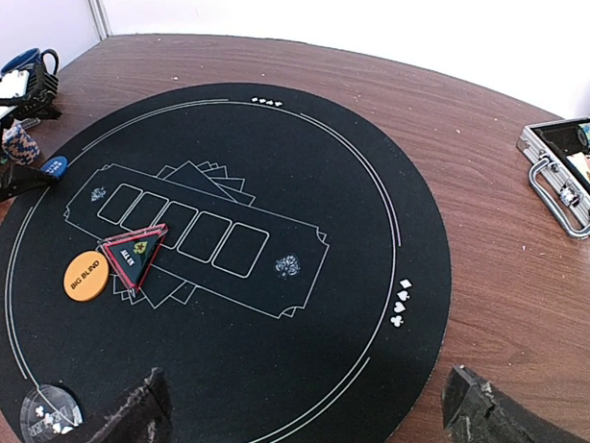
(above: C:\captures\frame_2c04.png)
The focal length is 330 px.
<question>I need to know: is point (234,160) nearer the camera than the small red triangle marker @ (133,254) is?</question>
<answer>no</answer>
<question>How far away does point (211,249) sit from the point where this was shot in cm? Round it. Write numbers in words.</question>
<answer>twenty-six centimetres</answer>
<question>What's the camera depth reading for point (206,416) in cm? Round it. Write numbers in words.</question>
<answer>nineteen centimetres</answer>
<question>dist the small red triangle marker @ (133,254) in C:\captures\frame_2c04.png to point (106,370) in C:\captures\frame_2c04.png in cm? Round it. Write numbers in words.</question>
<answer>ten centimetres</answer>
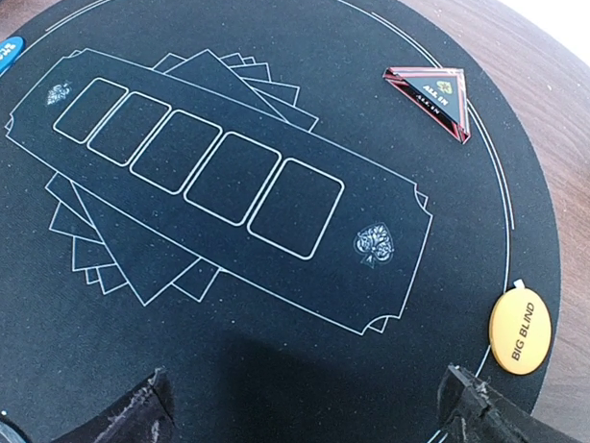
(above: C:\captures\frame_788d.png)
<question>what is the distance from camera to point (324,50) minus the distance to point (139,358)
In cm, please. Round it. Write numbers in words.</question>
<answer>eight centimetres</answer>
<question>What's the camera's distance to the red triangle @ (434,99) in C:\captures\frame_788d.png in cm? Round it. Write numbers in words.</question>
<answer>nineteen centimetres</answer>
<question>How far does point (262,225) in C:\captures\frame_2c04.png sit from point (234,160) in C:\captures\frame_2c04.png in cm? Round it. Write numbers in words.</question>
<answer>nine centimetres</answer>
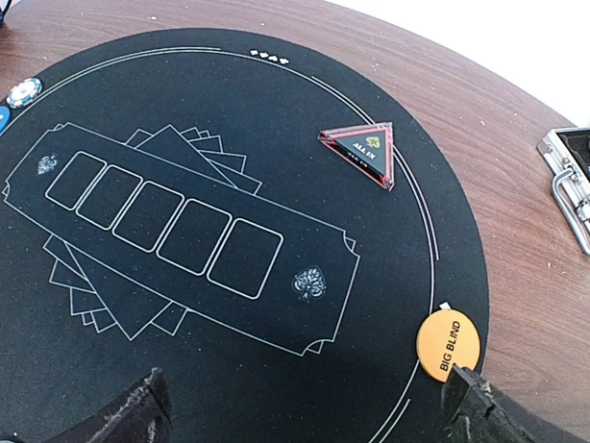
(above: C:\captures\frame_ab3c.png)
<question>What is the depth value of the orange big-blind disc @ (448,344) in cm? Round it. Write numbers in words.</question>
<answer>eighteen centimetres</answer>
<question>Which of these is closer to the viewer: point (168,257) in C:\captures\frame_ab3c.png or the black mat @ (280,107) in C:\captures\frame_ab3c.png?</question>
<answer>point (168,257) in C:\captures\frame_ab3c.png</answer>
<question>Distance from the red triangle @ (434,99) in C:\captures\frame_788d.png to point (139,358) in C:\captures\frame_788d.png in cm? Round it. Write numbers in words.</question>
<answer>twenty-two centimetres</answer>
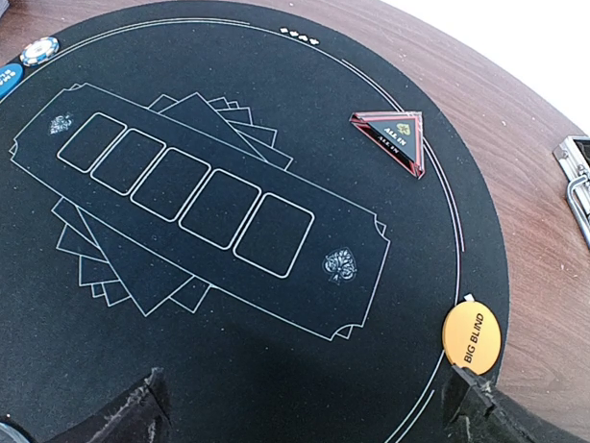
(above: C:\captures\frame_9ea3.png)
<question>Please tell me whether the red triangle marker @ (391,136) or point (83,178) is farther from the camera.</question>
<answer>the red triangle marker @ (391,136)</answer>
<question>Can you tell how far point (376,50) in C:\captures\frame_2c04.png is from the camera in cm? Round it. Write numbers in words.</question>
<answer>forty-nine centimetres</answer>
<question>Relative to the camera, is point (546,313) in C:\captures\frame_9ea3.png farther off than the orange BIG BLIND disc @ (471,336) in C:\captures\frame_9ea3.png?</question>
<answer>yes</answer>
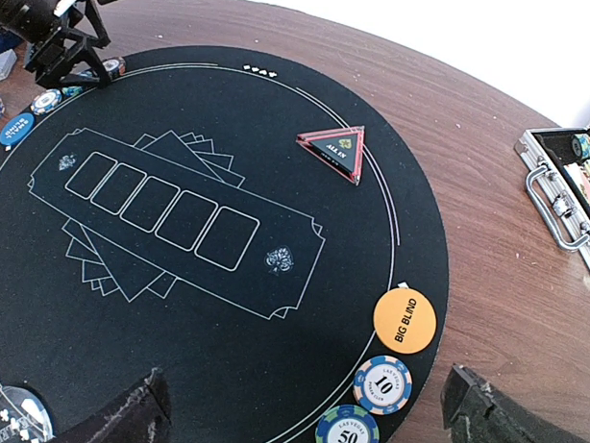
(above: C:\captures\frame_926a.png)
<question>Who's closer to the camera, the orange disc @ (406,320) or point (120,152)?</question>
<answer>the orange disc @ (406,320)</answer>
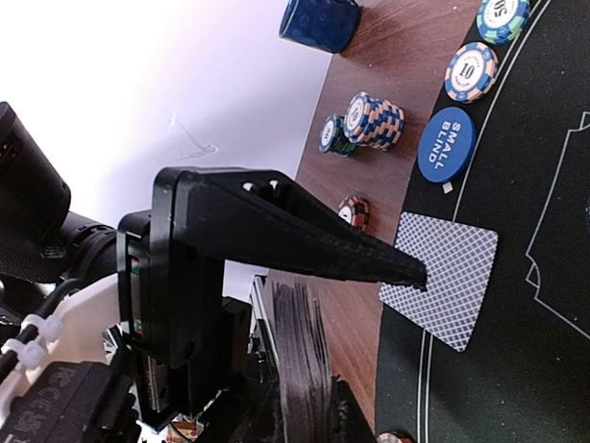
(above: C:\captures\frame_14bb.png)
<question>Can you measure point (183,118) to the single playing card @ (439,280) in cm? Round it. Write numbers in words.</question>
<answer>forty-six centimetres</answer>
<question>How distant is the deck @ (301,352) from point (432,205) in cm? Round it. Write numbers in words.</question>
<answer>fourteen centimetres</answer>
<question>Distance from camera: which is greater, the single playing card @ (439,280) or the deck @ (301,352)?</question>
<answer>the single playing card</answer>
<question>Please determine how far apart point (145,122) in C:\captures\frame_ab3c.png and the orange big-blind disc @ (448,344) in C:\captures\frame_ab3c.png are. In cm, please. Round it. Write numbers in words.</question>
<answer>twenty-seven centimetres</answer>
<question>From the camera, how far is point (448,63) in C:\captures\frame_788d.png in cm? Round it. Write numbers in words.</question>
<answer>twenty-two centimetres</answer>
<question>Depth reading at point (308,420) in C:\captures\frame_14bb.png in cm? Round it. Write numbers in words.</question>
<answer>seven centimetres</answer>
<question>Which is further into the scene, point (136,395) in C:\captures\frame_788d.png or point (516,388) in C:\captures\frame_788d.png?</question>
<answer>point (516,388) in C:\captures\frame_788d.png</answer>
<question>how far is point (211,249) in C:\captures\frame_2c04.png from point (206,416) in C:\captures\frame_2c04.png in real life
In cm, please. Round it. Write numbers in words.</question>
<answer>thirteen centimetres</answer>
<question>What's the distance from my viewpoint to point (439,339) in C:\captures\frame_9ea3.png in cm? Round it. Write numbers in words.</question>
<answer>eighteen centimetres</answer>
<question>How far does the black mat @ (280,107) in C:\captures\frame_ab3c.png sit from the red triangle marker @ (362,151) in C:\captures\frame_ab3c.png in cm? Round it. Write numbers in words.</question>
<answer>eight centimetres</answer>
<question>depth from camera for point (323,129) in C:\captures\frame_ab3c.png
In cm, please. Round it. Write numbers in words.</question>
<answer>twenty-six centimetres</answer>
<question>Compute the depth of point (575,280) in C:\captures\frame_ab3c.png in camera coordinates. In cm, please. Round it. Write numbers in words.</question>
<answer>twenty-three centimetres</answer>
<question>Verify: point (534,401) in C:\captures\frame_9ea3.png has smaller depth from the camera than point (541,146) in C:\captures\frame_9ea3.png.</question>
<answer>yes</answer>
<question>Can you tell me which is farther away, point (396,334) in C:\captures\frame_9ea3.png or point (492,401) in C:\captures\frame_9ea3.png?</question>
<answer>point (396,334) in C:\captures\frame_9ea3.png</answer>
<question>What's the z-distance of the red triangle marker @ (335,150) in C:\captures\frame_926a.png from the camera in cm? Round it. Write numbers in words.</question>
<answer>twenty-eight centimetres</answer>
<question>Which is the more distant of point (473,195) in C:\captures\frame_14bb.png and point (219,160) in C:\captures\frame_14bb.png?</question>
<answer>point (219,160) in C:\captures\frame_14bb.png</answer>
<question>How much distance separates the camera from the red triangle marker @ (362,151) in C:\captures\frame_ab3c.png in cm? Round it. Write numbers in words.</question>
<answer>twenty-four centimetres</answer>
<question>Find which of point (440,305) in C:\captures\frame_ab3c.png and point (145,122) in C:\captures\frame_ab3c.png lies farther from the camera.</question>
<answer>point (145,122) in C:\captures\frame_ab3c.png</answer>
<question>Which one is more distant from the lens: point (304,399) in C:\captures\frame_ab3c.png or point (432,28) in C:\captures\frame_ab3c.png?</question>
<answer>point (432,28) in C:\captures\frame_ab3c.png</answer>
